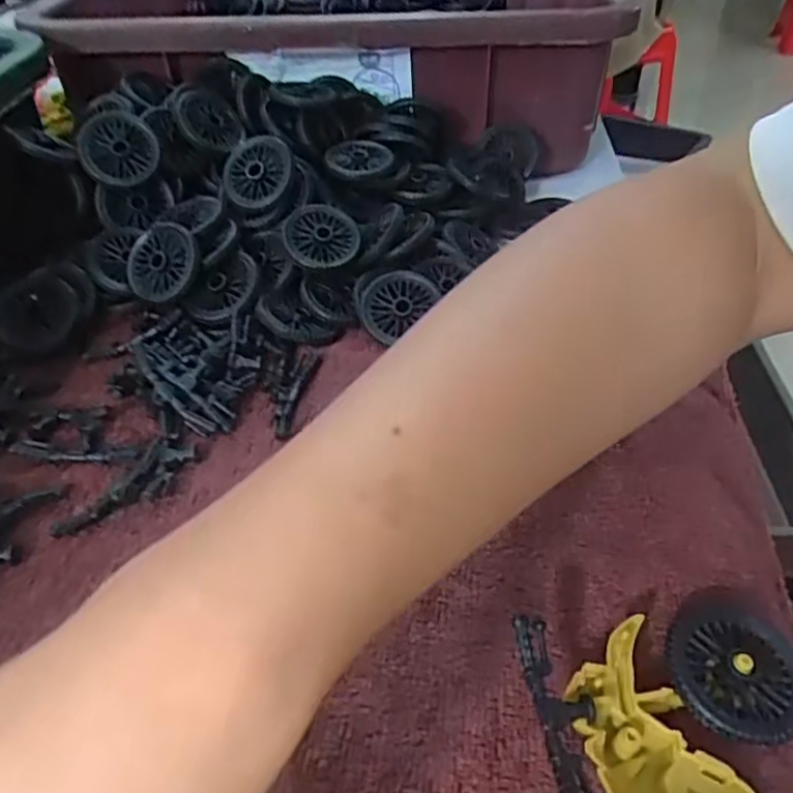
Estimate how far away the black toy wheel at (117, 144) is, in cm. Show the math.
Edge pixels: (76, 148), (160, 148)
Physical size ~ 4.1 cm
Size in pixels = 160 - 76 = 84 px
Focal length ~ 690 px
Distance from the camera = focal length * physical size / size in pixels = 690 * 4.1 / 84 = 33.7 cm
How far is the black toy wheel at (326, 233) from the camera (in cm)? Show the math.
Edge pixels: (282, 237), (361, 237)
Physical size ~ 3.8 cm
Size in pixels = 361 - 282 = 79 px
Distance from the camera = focal length * physical size / size in pixels = 690 * 3.8 / 79 = 33.2 cm
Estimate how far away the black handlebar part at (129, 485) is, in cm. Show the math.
Edge pixels: (56, 537), (170, 442)
Physical size ~ 5.4 cm
Size in pixels = sqrt((170 - 56)**2 + (537 - 442)**2) = 148 px
Distance from the camera = focal length * physical size / size in pixels = 690 * 5.4 / 148 = 25.2 cm
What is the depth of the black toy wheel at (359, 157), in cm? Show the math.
Edge pixels: (324, 159), (395, 159)
Physical size ~ 3.9 cm
Size in pixels = 395 - 324 = 71 px
Distance from the camera = focal length * physical size / size in pixels = 690 * 3.9 / 71 = 37.9 cm
